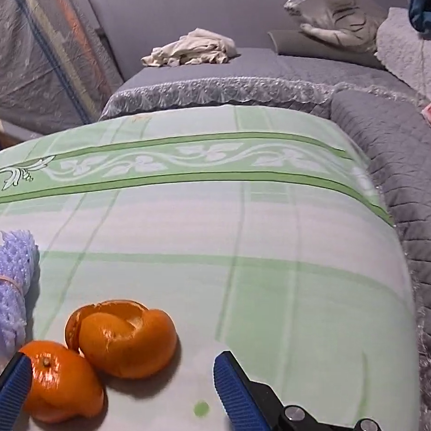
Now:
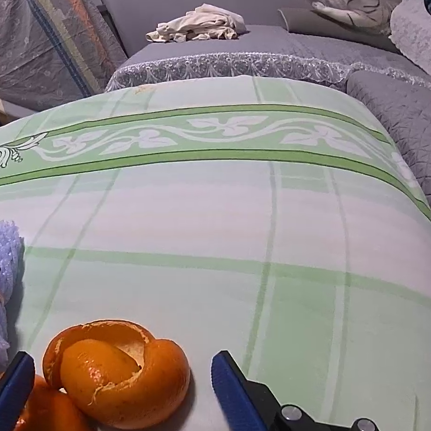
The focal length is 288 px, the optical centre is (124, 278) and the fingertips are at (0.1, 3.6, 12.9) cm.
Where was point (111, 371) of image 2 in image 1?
[119, 331]
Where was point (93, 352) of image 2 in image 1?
[104, 320]
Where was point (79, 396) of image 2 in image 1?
[94, 350]
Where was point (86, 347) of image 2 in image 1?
[99, 317]
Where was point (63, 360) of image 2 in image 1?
[82, 327]
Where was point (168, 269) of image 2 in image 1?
[159, 264]
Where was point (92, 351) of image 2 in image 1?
[103, 320]
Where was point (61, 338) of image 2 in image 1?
[79, 312]
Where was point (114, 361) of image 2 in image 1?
[120, 325]
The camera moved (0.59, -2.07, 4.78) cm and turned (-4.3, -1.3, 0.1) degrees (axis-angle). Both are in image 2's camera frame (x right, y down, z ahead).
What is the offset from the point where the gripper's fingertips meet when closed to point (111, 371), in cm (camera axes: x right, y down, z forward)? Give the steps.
Same point in image 1: (119, 331)
Lens distortion: small
Without the rotation = (119, 331) rotated by (4.3, 1.3, -0.1) degrees = (126, 309)
Shift in y = 309 − 371 = -62 px
Pixels from centre = 309 − 278 = 31 px
Depth = (focal length × move down − pixels from centre × move ahead) ÷ shift = (288 × (-2.07) − 31 × 4.78) ÷ (-62) = (-596.16 − 148.18) ÷ (-62) = -744.34 ÷ (-62) = 12.0 cm
Right of the camera = (x − centre x) × depth ÷ focal length = (111 − 124) × 12.0 ÷ 288 = -0.5 cm
Down from the camera = (y − centre y) × depth ÷ focal length = (371 − 278) × 12.0 ÷ 288 = 3.9 cm
From the fingertips = (right, down, depth) − fingertips = (-0.5, 3.9, 12.0) − (0.1, 3.6, 12.9) = (-0.6, 0.3, -0.9) cm
Would the fingertips close on that exact spot? yes
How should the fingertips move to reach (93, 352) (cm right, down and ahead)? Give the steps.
Same point in image 1: (104, 320)
Lens distortion: small
Without the rotation = (104, 320) rotated by (4.3, 1.3, -0.1) degrees = (111, 298)
Shift in y = 298 − 352 = -54 px
Pixels from centre = 298 − 278 = 20 px
Depth = (focal length × move down − pixels from centre × move ahead) ÷ shift = (288 × (-2.07) − 20 × 4.78) ÷ (-54) = (-596.16 − 95.6) ÷ (-54) = -691.76 ÷ (-54) = 12.8 cm
Right of the camera = (x − centre x) × depth ÷ focal length = (93 − 124) × 12.8 ÷ 288 = -1.4 cm
Down from the camera = (y − centre y) × depth ÷ focal length = (352 − 278) × 12.8 ÷ 288 = 3.3 cm
From the fingertips = (right, down, depth) − fingertips = (-1.4, 3.3, 12.8) − (0.1, 3.6, 12.9) = (-1.5, -0.3, -0.1) cm
Would the fingertips close on that exact spot? yes
